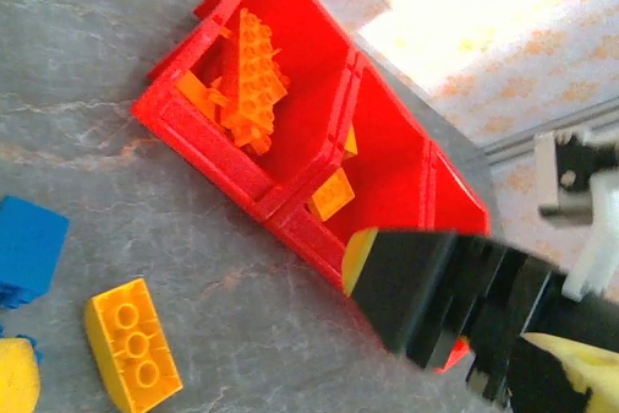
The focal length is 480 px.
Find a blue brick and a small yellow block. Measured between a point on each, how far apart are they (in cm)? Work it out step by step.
Blue brick: at (15, 251), depth ≈ 21.5 cm
Small yellow block: at (124, 329), depth ≈ 25.2 cm
Gap across the image ≈ 6.0 cm
Depth gap = 25.2 - 21.5 = 3.7 cm
Straight-line distance = √(gap across the image² + depth gap²) = √(6.0² + 3.7²) = 7.0 cm
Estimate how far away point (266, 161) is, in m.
0.376
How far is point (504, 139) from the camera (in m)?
0.846
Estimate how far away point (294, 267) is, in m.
0.390
